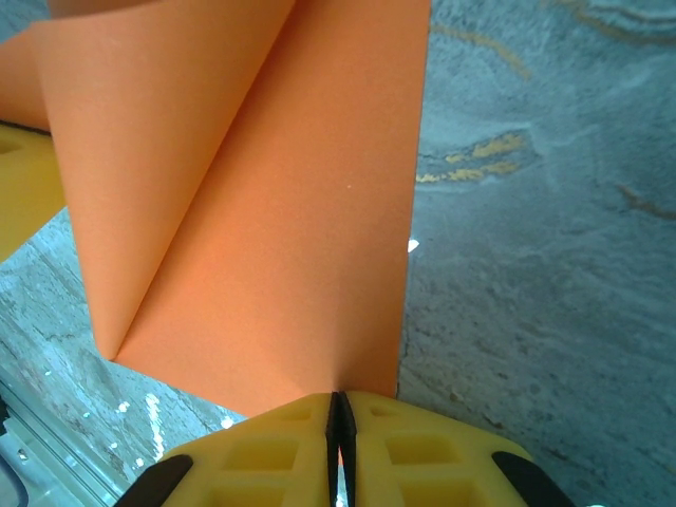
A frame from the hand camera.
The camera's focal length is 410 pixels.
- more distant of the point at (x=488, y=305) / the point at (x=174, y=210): the point at (x=174, y=210)
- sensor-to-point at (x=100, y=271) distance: 0.10 m
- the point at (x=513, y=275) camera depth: 0.06 m
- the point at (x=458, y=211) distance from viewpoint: 0.06 m
